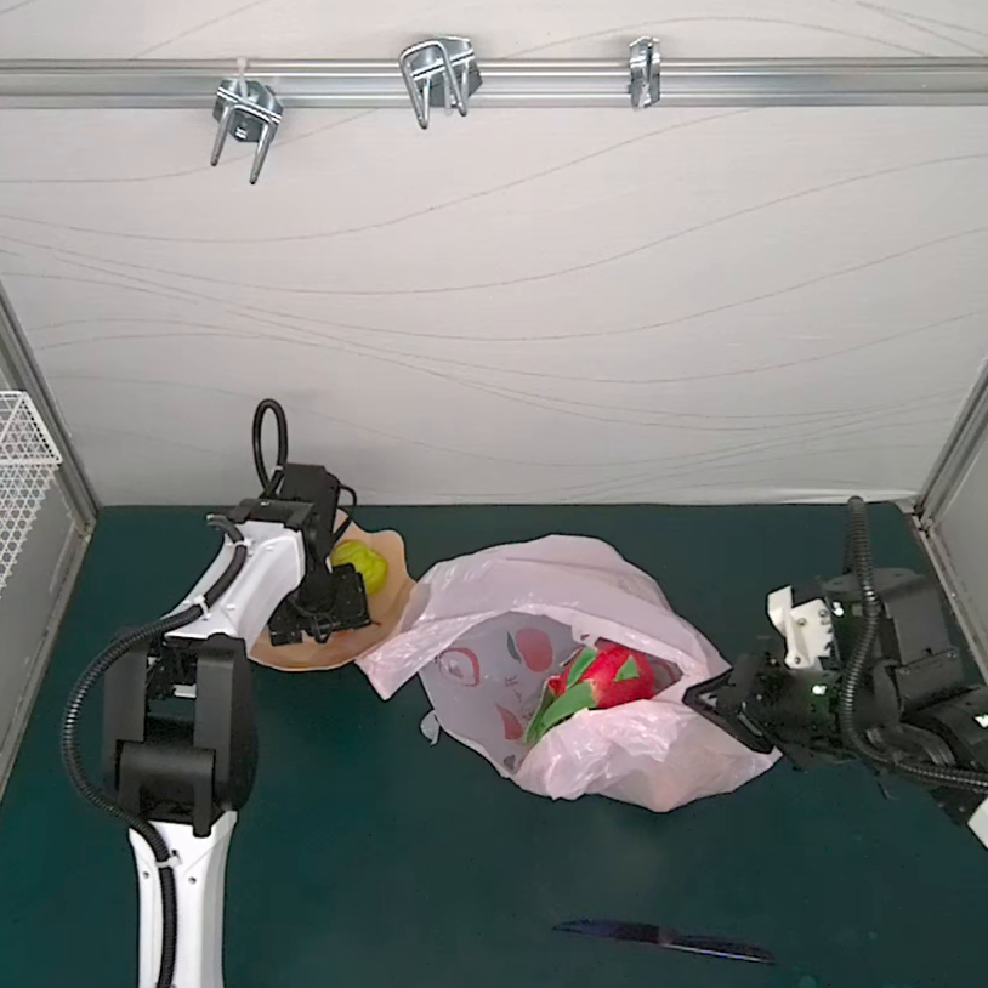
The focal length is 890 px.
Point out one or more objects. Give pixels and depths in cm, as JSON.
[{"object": "dark purple knife", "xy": [632, 931], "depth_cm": 87.3}]
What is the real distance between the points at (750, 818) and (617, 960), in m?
0.218
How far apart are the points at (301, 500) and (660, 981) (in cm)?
58.0
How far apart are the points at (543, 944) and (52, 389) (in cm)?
88.2
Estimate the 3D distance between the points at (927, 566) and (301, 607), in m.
0.842
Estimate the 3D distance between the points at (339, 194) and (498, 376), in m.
0.290
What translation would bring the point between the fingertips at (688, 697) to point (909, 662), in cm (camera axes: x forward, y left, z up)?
-19.5, -9.5, 4.6
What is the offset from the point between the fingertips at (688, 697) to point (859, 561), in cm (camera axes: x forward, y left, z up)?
-18.9, -6.6, 11.1
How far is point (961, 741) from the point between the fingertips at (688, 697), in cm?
26.7
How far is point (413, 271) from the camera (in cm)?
98.5
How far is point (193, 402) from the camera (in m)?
1.133
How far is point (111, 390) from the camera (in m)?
1.118
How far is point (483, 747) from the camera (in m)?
0.908
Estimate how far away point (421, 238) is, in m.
0.959
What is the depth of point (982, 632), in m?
1.174
